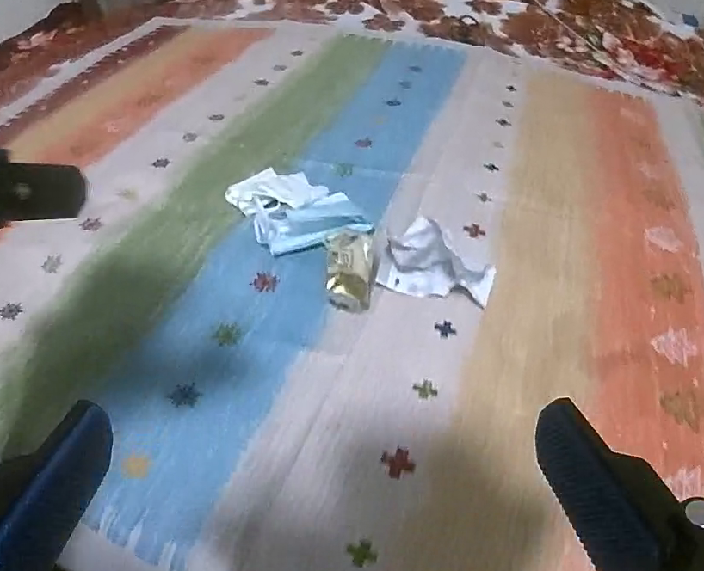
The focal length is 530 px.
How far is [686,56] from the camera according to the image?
80.6cm

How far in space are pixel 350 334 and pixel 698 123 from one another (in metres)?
0.680

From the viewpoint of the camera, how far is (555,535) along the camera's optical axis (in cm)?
26.3

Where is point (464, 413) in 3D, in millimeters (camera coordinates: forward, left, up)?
(326, -72, -82)

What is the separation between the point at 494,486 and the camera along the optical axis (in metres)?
0.287

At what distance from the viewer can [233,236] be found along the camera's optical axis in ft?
1.487

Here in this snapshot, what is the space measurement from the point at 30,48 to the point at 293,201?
813 mm

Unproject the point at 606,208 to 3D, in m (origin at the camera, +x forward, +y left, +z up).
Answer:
(0.494, -0.261, 0.076)

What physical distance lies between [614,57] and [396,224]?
682mm

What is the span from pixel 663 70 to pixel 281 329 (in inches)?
34.25

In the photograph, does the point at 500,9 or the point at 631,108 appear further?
the point at 500,9

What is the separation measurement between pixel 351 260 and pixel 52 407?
244 millimetres

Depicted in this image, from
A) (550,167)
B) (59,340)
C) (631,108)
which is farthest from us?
(631,108)

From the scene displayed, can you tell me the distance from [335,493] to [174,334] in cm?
17.0

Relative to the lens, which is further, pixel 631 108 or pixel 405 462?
pixel 631 108

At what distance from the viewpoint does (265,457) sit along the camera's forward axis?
0.299 m

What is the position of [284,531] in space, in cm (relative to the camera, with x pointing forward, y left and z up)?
(26.7, 3.5, -13.6)

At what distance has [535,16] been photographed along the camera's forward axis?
90.5 centimetres

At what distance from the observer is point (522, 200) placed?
0.498 m

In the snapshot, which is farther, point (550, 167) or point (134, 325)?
point (550, 167)

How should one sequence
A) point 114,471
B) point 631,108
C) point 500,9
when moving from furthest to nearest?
point 500,9, point 631,108, point 114,471

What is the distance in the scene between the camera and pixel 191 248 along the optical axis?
43.9 cm

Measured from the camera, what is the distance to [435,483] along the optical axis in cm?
28.9
